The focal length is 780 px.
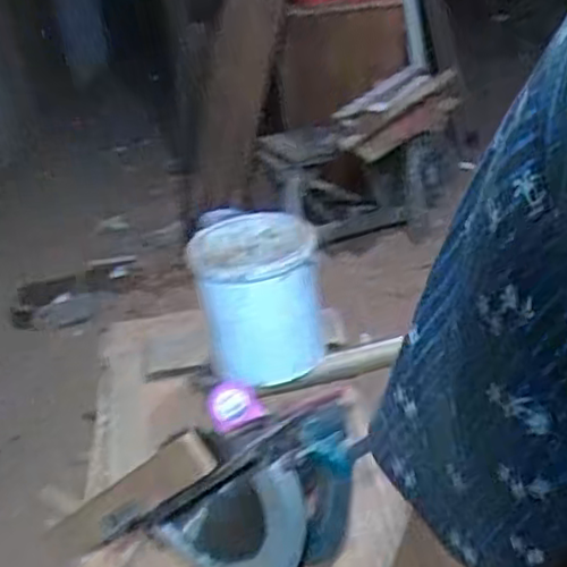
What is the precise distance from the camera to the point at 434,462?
33.4 centimetres

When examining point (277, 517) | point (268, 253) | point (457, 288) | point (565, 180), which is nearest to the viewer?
point (565, 180)

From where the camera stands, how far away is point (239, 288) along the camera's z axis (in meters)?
1.05

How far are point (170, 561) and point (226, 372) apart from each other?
12.62 inches

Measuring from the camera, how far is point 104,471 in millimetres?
1065

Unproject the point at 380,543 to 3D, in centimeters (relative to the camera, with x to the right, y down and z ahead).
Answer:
(11.6, 31.1, 90.2)

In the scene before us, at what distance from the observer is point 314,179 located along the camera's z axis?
297.4 centimetres

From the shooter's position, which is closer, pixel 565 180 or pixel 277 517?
pixel 565 180

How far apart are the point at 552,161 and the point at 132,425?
103.0 cm

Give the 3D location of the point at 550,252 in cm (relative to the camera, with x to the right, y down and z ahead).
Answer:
(8.1, -0.9, 24.2)

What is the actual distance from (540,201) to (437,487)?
0.477 feet

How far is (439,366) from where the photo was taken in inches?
12.75

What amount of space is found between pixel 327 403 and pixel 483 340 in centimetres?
84.4

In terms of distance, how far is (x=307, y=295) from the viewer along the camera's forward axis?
1103 mm

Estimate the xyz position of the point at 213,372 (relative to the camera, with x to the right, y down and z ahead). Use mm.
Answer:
(-106, 138, 1185)

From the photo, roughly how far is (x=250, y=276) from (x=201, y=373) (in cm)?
23.1

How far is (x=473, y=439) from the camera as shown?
0.31 meters

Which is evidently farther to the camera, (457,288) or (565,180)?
(457,288)

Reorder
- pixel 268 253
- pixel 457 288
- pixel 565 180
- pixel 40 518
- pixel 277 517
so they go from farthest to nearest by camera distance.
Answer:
pixel 40 518
pixel 268 253
pixel 277 517
pixel 457 288
pixel 565 180

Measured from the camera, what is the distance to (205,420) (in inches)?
45.94

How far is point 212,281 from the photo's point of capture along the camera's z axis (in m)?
1.07

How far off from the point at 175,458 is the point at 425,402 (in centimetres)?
51.9
